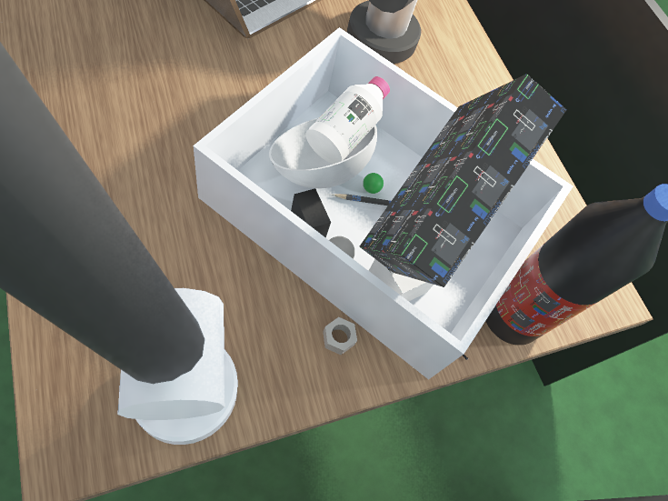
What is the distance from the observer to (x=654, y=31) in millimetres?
912

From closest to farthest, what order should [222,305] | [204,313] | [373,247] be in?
[204,313] → [222,305] → [373,247]

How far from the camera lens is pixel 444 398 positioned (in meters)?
1.360

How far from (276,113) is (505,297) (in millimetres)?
404

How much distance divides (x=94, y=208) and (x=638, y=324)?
788 millimetres

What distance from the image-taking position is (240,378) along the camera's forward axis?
66.3 cm

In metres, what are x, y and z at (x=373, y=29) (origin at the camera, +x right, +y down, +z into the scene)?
(0.066, -0.376, 0.918)

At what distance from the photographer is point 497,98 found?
0.574m

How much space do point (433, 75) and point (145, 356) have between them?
74.7 centimetres

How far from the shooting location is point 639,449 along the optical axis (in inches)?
54.63

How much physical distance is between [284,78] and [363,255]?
0.871ft

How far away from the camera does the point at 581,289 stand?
0.581 m

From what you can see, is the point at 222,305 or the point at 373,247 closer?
the point at 222,305

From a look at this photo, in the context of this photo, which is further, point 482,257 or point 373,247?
point 482,257

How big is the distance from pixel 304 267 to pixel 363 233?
12.2cm

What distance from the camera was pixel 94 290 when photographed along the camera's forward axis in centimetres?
28.6

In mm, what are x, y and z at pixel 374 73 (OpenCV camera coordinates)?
(60, -261, 797)

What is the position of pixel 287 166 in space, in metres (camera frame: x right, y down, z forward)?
(-0.067, -0.120, 0.777)

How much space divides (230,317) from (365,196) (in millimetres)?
270

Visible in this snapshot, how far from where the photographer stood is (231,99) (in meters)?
0.851

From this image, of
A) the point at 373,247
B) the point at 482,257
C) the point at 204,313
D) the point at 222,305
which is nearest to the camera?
the point at 204,313

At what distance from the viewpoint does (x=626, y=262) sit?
1.739 ft
